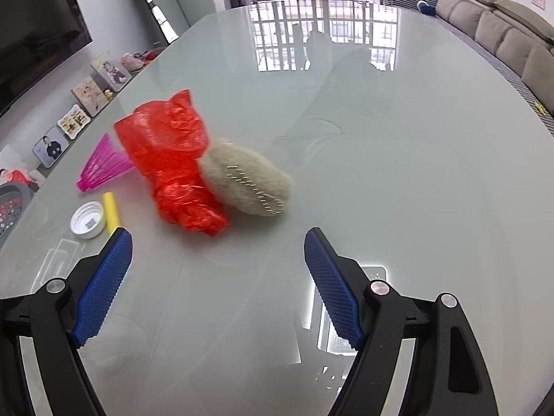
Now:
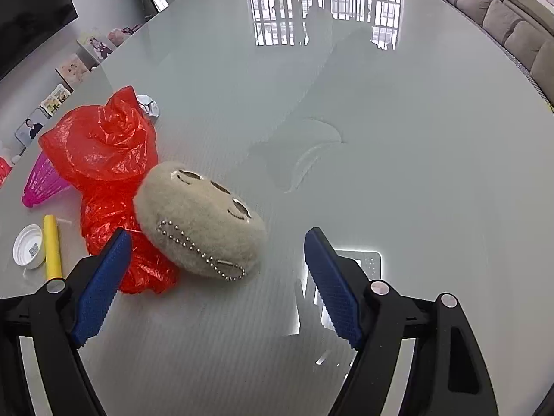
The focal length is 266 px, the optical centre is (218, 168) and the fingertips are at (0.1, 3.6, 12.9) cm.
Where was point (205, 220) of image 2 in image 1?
[257, 166]
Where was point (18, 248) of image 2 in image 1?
[75, 222]
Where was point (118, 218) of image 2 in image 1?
[184, 179]
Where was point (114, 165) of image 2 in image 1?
[180, 143]
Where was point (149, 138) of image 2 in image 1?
[204, 126]
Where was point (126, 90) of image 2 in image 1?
[184, 92]
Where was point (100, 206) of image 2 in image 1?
[169, 171]
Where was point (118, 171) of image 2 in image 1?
[184, 146]
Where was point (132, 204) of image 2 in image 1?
[197, 167]
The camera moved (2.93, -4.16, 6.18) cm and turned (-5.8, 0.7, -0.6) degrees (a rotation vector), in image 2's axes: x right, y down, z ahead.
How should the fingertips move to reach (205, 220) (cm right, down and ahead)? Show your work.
Match in image 1: (257, 166)
Lens distortion: small
Corrected for the turn = (257, 166) rotated by (5.8, -0.7, 0.6) degrees = (254, 139)
Shift in y = 139 - 220 = -81 px
Pixels from centre = 139 - 168 = -29 px
Depth = (focal length * move down - pixels from centre * move ahead) / shift = (266 * (-4.16) - (-29) * 6.18) / (-81) = (-1106.56 - (-179.22)) / (-81) = -927.34 / (-81) = 11.4 cm
Right of the camera = (x - centre x) * depth / focal length = (205 - 218) * 11.4 / 266 = -0.6 cm
Down from the camera = (y - centre y) * depth / focal length = (220 - 168) * 11.4 / 266 = 2.2 cm
Offset = (right, down, depth) - fingertips = (-0.6, 2.2, 11.4) - (0.1, 3.6, 12.9) = (-0.7, -1.4, -1.5) cm
Would the fingertips close on that exact spot? maybe
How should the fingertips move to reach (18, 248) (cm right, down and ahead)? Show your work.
Match in image 1: (75, 222)
Lens distortion: too large to triangulate
Depth by eye: about 17.9 cm
Right of the camera: about -17.9 cm
Down from the camera: about 7.1 cm
Offset = (right, down, depth) - fingertips = (-17.9, 7.1, 17.9) - (0.1, 3.6, 12.9) = (-18.0, 3.5, 5.0) cm
Would the fingertips close on that exact spot? no
